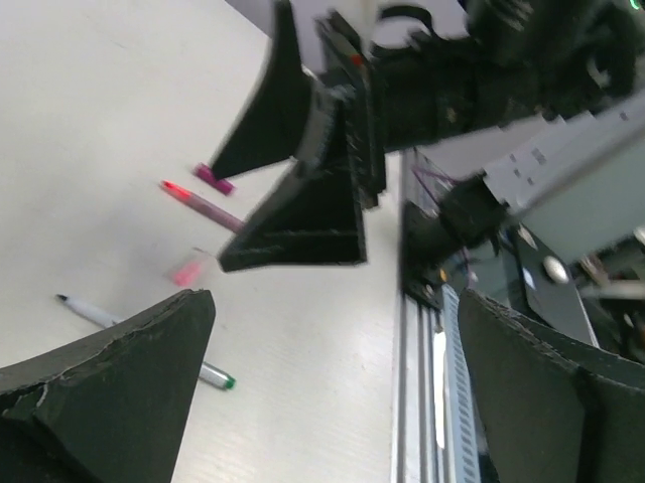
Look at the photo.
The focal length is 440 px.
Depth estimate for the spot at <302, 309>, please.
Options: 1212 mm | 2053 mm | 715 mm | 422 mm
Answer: 422 mm
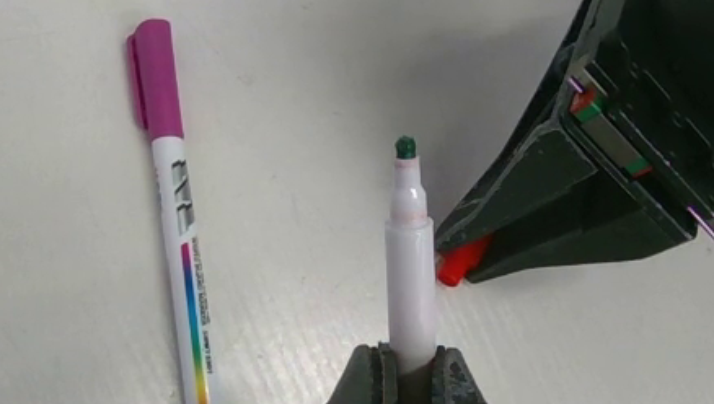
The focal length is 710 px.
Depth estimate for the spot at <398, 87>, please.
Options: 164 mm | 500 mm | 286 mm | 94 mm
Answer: 286 mm
